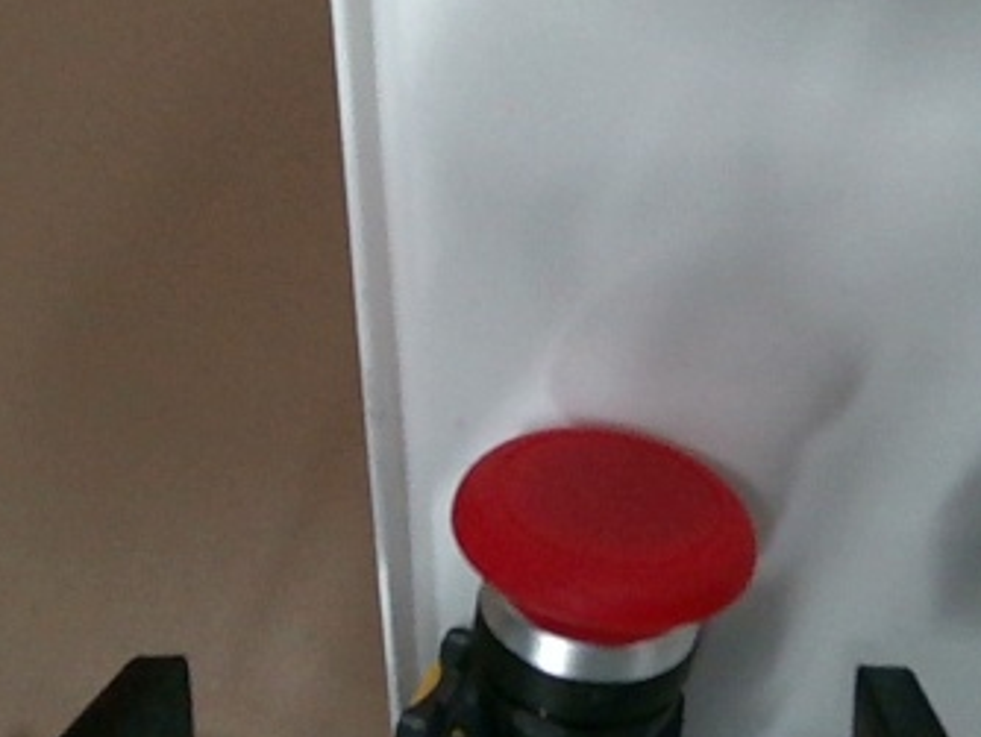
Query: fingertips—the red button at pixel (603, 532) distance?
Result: About 3.1 cm.
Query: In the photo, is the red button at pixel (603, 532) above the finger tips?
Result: Yes.
